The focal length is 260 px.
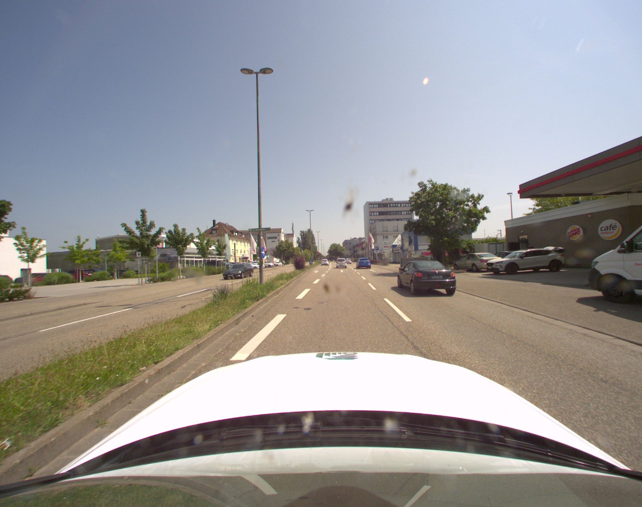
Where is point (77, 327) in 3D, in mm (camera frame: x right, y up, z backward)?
(-6826, -2053, -7518)

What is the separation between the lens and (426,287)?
898 cm

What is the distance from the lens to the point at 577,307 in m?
6.56

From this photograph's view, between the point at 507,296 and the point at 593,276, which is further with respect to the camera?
the point at 507,296

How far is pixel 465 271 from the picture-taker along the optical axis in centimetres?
1961

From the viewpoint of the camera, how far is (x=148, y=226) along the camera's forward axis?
21450 mm

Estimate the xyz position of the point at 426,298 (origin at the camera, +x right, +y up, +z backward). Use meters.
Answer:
(4.04, -1.68, -9.52)

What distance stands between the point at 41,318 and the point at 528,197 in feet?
79.7

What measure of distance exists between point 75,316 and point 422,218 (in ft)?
69.7

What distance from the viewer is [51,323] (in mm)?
8414

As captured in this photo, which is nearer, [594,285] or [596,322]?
[596,322]

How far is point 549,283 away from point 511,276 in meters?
4.03

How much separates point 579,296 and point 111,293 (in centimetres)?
2298

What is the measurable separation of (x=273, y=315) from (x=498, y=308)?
6.58 metres

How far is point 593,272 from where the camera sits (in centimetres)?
703

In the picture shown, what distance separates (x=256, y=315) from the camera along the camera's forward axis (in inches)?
289

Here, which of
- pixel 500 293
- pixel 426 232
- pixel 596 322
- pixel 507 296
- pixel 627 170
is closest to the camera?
pixel 596 322

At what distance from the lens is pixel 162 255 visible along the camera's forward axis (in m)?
42.8

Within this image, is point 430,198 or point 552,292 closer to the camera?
point 552,292

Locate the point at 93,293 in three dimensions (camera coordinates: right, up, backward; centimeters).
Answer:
(-1372, -241, -1612)

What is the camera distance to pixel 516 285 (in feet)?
37.2

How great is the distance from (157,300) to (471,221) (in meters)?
23.3

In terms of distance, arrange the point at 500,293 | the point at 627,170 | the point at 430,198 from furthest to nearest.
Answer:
the point at 430,198 > the point at 627,170 > the point at 500,293
